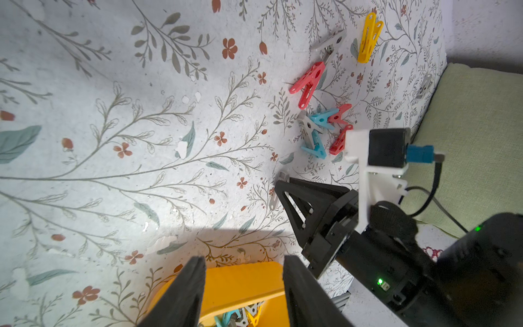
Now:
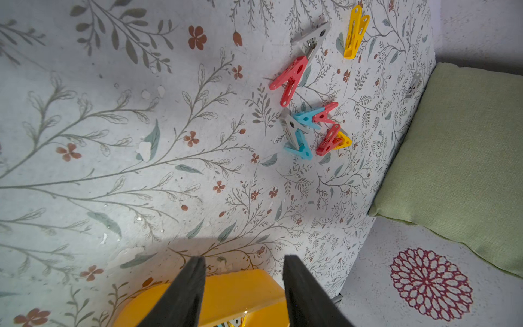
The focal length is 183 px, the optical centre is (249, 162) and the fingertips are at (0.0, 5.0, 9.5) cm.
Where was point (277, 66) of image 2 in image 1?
[296, 71]
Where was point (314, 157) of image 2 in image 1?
[327, 156]
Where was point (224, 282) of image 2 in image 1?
[244, 271]
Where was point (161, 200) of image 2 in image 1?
[193, 194]
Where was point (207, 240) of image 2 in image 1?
[230, 232]
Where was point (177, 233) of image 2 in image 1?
[204, 224]
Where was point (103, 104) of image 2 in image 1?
[151, 109]
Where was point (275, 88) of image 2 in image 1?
[295, 92]
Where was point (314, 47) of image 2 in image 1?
[331, 52]
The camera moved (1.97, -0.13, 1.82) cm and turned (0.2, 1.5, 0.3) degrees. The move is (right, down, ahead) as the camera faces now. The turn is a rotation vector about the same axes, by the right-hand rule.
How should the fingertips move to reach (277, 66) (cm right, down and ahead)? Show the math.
Match in image 1: (296, 71)
Lens distortion: small, but non-square pixels can throw off triangulation
Depth by eye: about 20.3 cm
Right of the camera: about 3.2 cm
Down from the camera: about -10.0 cm
From the fingertips = (right, down, depth) - fingertips = (3.2, -10.0, 20.3) - (0.0, 5.0, 9.5) = (3.2, -15.0, 10.8) cm
Between the fingers? no
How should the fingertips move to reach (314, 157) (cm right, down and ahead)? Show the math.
Match in image 1: (327, 156)
Lens distortion: small
With the camera's turn undone = (327, 156) rotated by (-0.2, -1.5, -0.3) degrees = (321, 156)
Shift in x = 321 - 314 = 7 px, too small to triangulate
Depth by eye: about 29.9 cm
Right of the camera = (x - centre x) * depth / focal length = (314 - 249) * 29.9 / 183 = 10.6 cm
Down from the camera = (y - centre y) * depth / focal length = (157 - 162) * 29.9 / 183 = -0.8 cm
From the fingertips = (right, down, depth) - fingertips = (10.6, -0.8, 29.9) - (0.0, 5.0, 9.5) = (10.6, -5.8, 20.4) cm
Between the fingers? no
